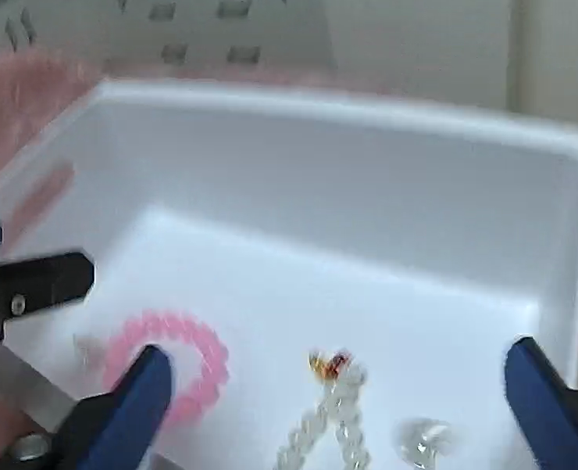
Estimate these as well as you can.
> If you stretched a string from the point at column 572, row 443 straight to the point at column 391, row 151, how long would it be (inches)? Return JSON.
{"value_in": 6.1}
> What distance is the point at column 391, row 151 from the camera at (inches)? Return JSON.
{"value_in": 8.1}
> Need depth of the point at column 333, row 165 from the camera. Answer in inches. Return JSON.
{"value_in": 9.0}
